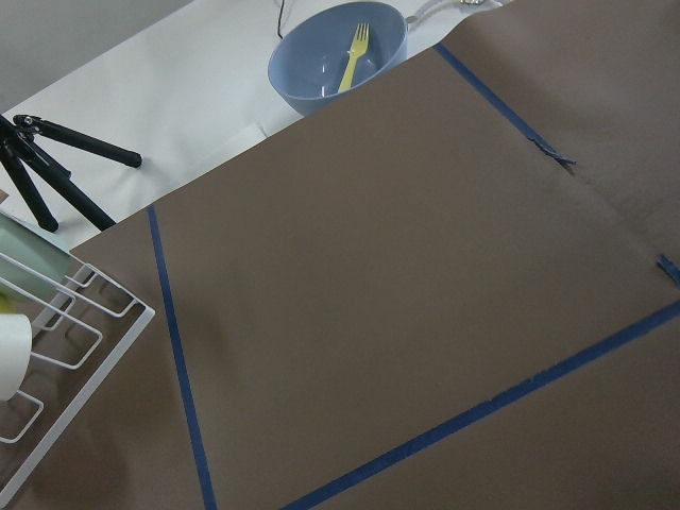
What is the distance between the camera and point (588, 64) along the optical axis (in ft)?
1.619

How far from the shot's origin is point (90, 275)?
568mm

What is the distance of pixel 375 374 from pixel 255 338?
0.122m

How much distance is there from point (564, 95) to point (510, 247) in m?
0.179

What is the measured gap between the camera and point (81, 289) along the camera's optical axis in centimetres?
56.2

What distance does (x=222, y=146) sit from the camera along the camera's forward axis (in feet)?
2.563

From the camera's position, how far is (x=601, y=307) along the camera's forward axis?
0.371 m

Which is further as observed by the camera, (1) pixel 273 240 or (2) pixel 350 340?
(1) pixel 273 240

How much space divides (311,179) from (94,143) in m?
0.418

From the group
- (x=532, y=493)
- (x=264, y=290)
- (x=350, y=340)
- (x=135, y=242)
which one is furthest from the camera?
(x=135, y=242)

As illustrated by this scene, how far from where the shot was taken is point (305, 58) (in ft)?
2.354

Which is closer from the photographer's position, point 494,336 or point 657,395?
point 657,395

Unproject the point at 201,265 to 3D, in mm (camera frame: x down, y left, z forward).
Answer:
(8, 149, 527)

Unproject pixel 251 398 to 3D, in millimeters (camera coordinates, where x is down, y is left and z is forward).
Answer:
(122, 77, 429)

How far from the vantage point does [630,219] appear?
398mm

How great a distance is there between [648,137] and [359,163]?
26.7 cm

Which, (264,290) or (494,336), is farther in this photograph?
(264,290)

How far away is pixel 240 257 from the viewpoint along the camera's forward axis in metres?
0.514

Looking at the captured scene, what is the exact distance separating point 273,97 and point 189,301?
42.8 centimetres

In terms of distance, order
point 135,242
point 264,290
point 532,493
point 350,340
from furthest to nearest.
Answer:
point 135,242 > point 264,290 > point 350,340 > point 532,493

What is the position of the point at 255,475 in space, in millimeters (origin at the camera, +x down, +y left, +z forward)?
(173, 68, 393)

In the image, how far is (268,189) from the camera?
55.1cm

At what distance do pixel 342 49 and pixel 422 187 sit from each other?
34.6 cm
